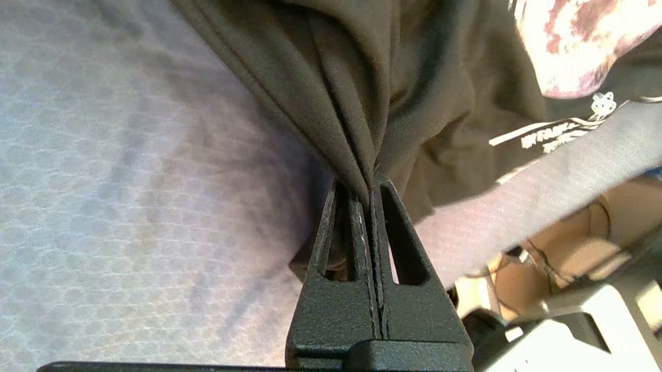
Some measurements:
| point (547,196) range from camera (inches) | 12 |
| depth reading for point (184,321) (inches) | 7 |
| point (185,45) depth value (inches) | 5 |
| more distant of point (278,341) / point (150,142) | point (278,341) |
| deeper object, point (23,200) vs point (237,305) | point (237,305) |
